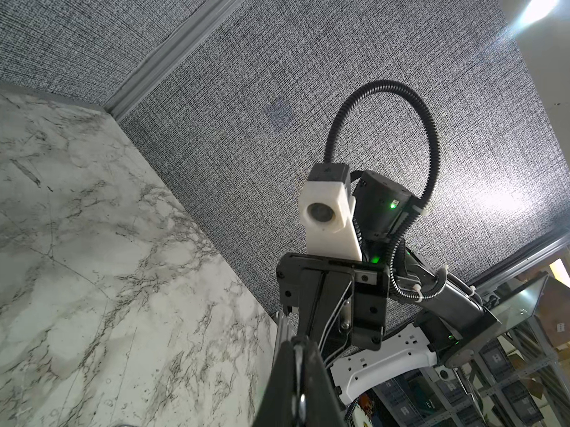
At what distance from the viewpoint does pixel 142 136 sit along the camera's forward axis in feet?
2.294

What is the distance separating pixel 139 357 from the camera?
33.9cm

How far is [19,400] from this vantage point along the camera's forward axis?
0.231 metres

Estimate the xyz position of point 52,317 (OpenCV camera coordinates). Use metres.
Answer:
(-0.269, 0.113, 0.288)

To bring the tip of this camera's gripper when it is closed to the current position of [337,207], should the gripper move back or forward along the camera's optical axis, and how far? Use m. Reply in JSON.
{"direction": "forward", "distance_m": 0.074}

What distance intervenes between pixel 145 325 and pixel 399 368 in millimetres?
440

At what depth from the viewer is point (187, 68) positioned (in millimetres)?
658

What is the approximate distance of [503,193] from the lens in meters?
0.670

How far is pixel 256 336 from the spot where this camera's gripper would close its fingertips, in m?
0.559

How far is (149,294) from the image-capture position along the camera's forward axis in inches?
16.21

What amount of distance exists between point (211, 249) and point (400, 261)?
50.0 cm

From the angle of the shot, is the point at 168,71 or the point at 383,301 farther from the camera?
the point at 168,71

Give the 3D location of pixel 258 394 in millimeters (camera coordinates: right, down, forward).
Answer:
(-54, 347, 485)

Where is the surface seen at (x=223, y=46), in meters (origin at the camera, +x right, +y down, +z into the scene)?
(-0.157, -0.409, 0.642)

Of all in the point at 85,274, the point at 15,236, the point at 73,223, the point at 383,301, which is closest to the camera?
the point at 383,301

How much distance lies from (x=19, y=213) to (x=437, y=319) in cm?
67.4

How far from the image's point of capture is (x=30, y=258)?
1.000ft

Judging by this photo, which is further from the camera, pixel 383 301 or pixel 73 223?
pixel 73 223

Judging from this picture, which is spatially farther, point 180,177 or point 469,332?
point 180,177

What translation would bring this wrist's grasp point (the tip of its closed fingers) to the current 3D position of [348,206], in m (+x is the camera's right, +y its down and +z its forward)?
(0.045, -0.058, 0.088)

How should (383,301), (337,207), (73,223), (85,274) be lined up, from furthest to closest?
(73,223)
(85,274)
(383,301)
(337,207)

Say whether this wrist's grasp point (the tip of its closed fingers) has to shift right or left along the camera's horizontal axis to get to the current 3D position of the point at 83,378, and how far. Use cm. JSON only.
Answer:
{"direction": "left", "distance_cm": 23.1}

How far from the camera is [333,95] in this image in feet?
2.127

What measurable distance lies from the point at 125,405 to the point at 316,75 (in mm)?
717

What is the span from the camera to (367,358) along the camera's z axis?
448 mm

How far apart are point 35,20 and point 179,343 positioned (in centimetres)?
54.4

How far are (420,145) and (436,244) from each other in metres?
0.287
